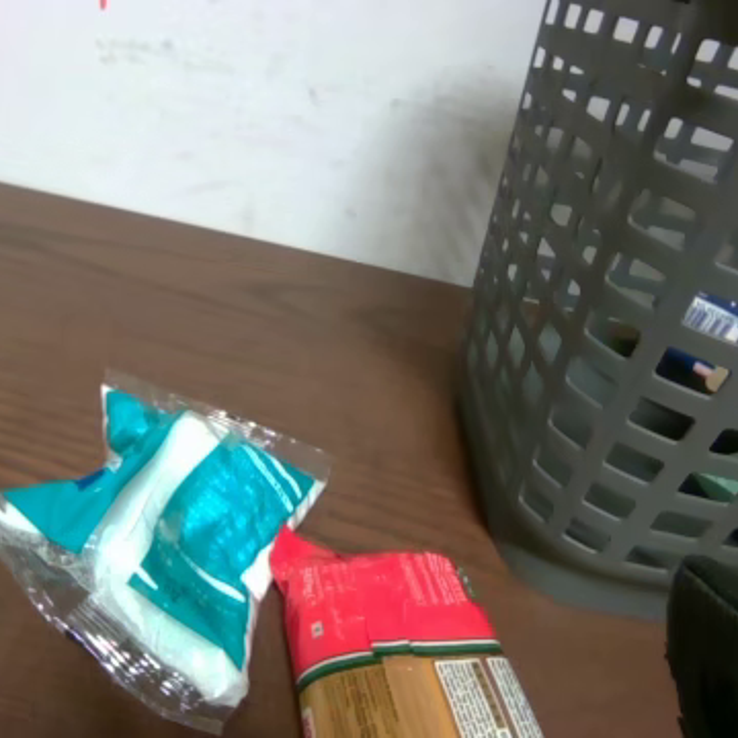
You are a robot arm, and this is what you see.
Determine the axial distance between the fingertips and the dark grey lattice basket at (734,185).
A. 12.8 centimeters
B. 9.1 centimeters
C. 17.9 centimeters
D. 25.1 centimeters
A
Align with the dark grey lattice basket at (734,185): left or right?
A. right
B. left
A
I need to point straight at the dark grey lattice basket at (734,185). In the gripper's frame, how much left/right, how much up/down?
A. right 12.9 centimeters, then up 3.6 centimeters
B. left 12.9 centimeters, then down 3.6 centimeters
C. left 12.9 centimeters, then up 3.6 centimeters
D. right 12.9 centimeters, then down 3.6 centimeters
A
